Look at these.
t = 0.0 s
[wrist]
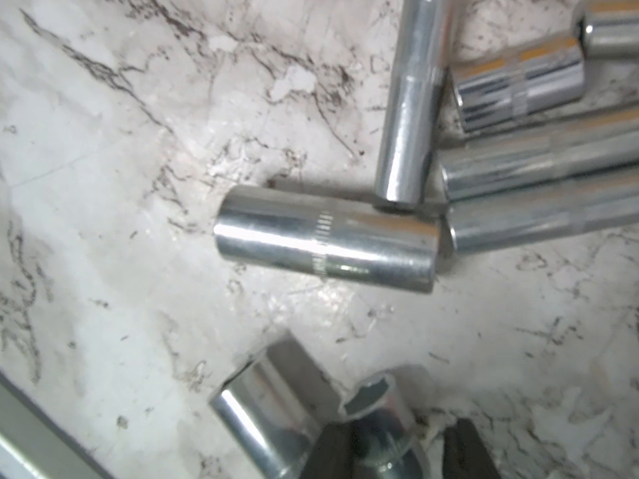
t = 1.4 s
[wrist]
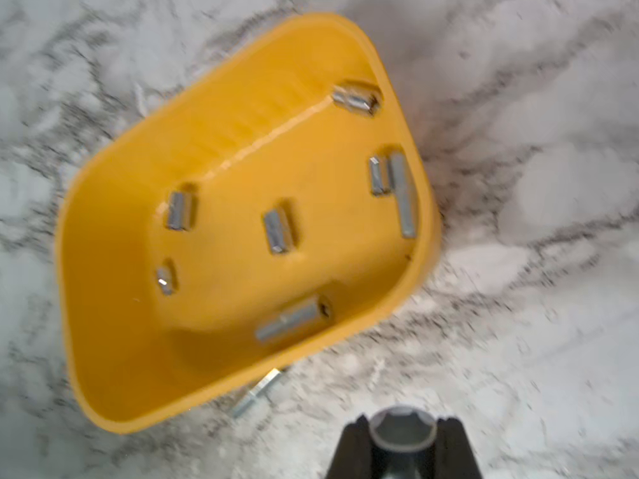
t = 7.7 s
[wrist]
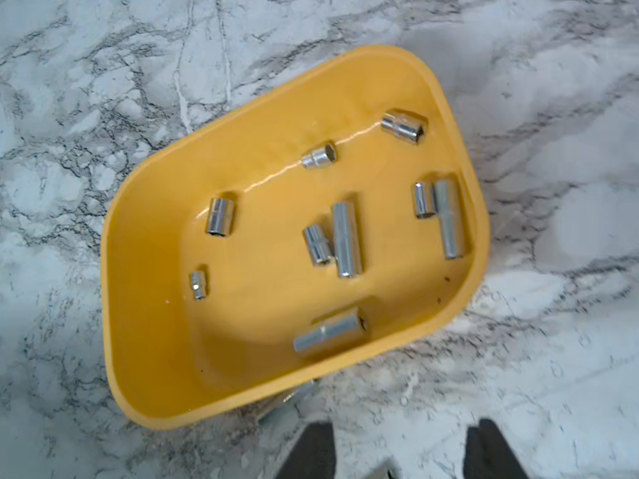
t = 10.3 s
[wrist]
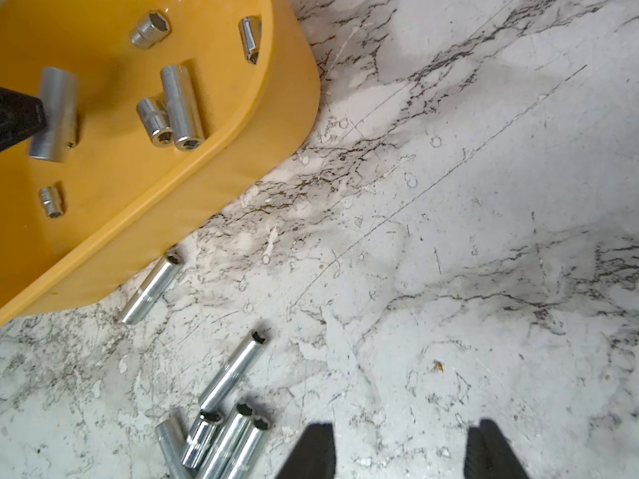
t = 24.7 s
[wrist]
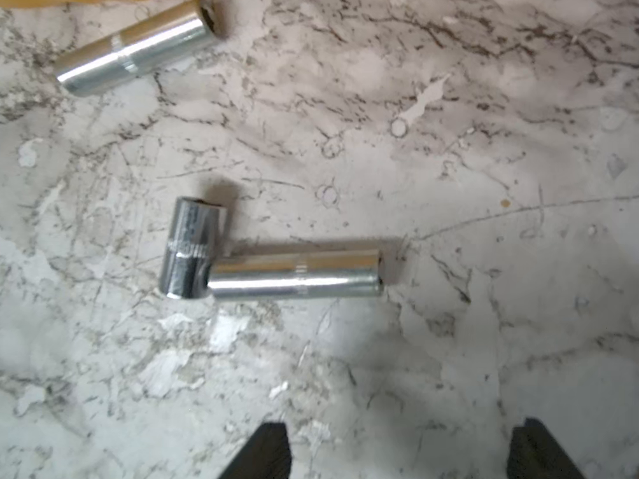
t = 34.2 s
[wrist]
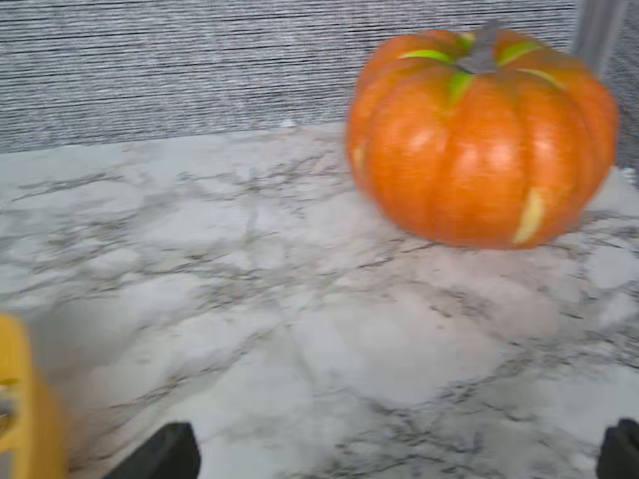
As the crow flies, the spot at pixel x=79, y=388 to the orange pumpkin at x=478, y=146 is 12.2 in.
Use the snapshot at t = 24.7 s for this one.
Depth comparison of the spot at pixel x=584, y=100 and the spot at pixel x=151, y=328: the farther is the spot at pixel x=151, y=328.
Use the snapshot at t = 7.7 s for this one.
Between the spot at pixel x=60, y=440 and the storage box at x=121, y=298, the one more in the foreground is the storage box at x=121, y=298.
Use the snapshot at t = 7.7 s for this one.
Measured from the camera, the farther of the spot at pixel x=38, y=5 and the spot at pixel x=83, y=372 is the spot at pixel x=38, y=5.
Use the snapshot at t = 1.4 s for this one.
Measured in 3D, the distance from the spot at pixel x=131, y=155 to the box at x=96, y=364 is 4.9 in.
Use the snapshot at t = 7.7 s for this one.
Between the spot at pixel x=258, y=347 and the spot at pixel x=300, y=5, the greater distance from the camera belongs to the spot at pixel x=300, y=5.
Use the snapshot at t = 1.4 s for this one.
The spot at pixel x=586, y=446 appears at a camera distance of 7.8 in.
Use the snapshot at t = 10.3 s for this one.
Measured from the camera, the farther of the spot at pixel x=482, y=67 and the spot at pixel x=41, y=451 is the spot at pixel x=41, y=451.
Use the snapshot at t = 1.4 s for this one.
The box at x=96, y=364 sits 11.9 in from the camera.
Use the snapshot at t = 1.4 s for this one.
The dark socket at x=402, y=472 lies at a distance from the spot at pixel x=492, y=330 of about 6.5 in.
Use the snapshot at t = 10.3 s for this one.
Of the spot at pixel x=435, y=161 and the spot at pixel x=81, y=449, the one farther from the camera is the spot at pixel x=81, y=449.
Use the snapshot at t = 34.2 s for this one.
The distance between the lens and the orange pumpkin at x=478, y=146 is 10.6 in.
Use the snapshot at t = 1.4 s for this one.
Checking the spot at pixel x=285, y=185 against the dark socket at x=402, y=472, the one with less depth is the dark socket at x=402, y=472.
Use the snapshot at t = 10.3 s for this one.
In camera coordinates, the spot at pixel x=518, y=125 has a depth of 7.3 in.
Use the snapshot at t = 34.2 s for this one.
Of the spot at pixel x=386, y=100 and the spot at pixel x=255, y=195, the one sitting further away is the spot at pixel x=255, y=195.
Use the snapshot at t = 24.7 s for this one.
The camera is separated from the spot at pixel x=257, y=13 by 5.1 in.
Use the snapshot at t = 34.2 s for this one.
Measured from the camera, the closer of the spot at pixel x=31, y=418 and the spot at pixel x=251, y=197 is the spot at pixel x=31, y=418.
